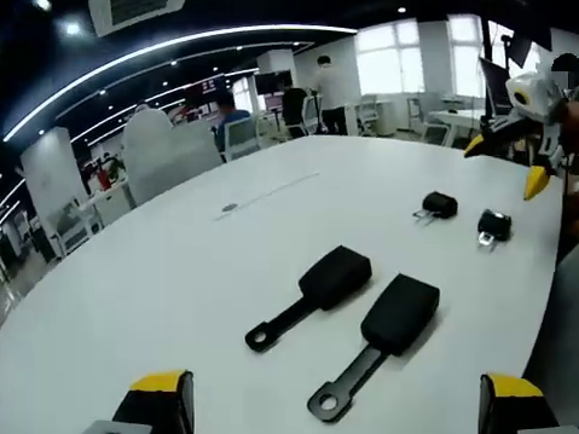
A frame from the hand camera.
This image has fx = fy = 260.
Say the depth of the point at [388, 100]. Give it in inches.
153.7

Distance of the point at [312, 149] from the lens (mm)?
748

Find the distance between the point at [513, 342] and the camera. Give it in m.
0.139

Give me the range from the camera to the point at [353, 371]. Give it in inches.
6.7

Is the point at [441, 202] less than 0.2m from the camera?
Nope

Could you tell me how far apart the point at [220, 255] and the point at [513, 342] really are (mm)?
378

